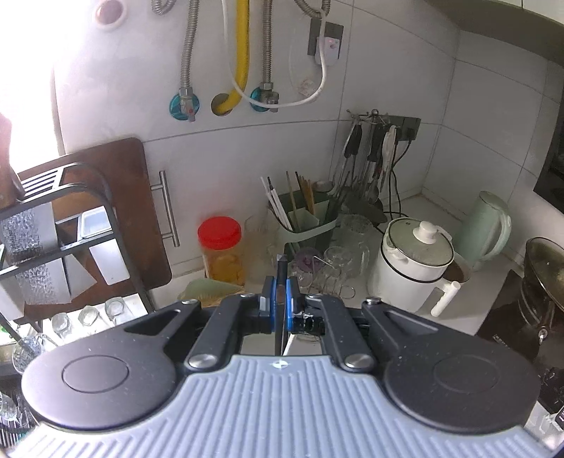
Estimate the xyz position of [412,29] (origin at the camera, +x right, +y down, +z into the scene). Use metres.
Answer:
(0.406, -0.600, 0.579)

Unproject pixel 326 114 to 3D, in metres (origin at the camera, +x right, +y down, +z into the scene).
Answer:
(0.109, -0.265, 0.608)

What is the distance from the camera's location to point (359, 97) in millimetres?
630

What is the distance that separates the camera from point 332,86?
569 mm

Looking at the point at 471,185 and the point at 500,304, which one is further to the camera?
the point at 471,185

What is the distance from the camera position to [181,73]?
37.0 cm

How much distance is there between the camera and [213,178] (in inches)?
21.19

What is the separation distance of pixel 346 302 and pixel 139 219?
0.50 m

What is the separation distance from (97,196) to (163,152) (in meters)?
0.20

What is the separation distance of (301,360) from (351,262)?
552 mm

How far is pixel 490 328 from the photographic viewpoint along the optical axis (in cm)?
52.0

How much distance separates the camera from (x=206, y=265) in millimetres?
560

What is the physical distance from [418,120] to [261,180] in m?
0.64

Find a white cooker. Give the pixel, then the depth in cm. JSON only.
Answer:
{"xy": [412, 268], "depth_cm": 49.3}

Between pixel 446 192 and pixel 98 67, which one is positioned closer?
pixel 98 67

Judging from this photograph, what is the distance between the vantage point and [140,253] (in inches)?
18.02

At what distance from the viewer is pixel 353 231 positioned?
59.4cm

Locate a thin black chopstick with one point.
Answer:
(281,278)

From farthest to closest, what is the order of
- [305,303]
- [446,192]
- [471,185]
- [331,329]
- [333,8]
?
[446,192]
[471,185]
[333,8]
[305,303]
[331,329]
